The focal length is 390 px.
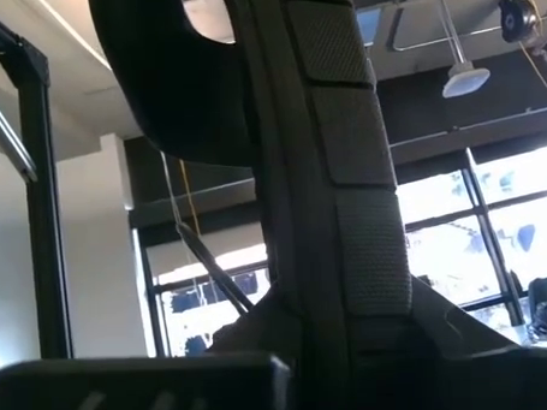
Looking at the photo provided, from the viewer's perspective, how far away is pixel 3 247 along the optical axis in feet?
9.564

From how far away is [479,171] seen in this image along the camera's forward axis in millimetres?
3781

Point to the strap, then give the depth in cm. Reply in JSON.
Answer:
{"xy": [180, 77], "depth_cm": 13.4}

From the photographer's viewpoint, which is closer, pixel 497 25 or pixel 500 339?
pixel 500 339

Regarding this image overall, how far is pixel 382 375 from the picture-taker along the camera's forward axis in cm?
6.8

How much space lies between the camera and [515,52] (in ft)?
12.943

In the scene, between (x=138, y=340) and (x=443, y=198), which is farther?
(x=443, y=198)

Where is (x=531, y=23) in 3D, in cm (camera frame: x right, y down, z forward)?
(233.8, -164.5, 330.7)

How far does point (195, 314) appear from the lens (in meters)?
3.688

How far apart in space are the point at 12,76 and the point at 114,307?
10.095 ft

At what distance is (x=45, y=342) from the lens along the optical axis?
21.84 inches

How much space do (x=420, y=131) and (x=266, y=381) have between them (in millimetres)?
4254

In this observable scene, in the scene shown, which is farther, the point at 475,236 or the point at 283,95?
the point at 475,236

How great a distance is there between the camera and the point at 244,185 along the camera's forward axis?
3729mm

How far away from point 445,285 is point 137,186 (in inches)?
123.58

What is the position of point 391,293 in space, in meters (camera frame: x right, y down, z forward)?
(0.022, 0.017, 0.071)

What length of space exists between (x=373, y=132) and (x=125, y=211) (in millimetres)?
3653

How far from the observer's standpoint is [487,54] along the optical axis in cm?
398.5
